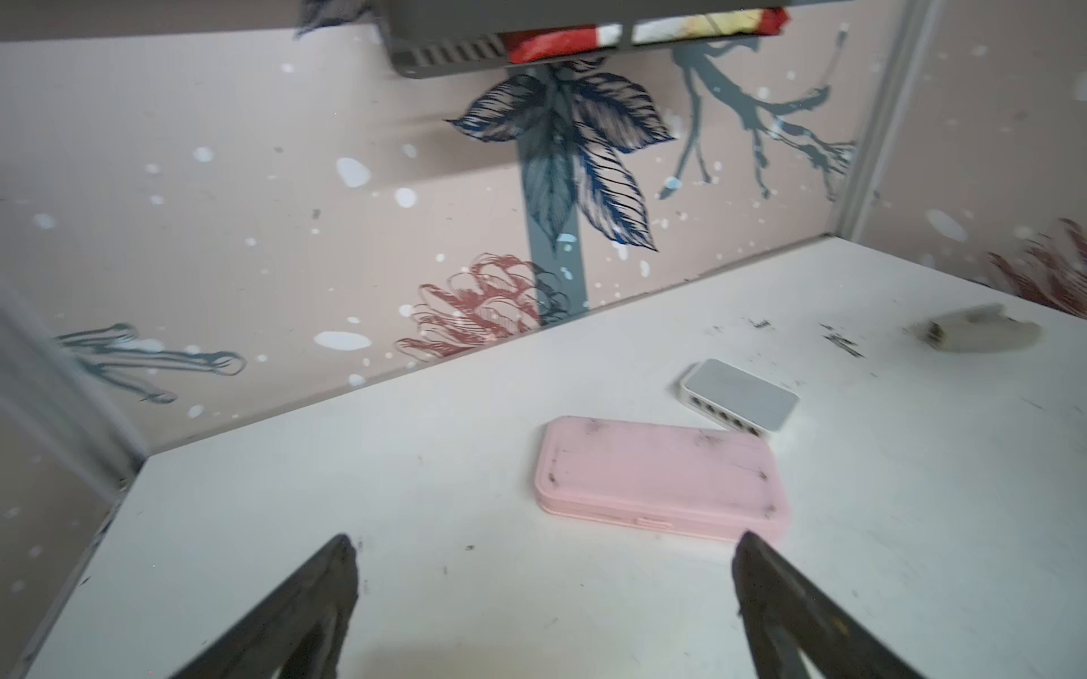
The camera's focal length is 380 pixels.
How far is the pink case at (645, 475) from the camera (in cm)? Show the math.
Actual span ≈ 20.4 cm
Opposite edges: (536, 461), (785, 493)
Span in the image = sqrt((785 - 536)^2 + (493 - 461)^2) = 251 px
Distance = focal length * actual span / span in the image = 380 * 20.4 / 251 = 30.9 cm
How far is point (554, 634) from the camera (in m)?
0.269
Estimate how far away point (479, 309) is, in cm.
57.0
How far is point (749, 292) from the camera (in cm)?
60.0
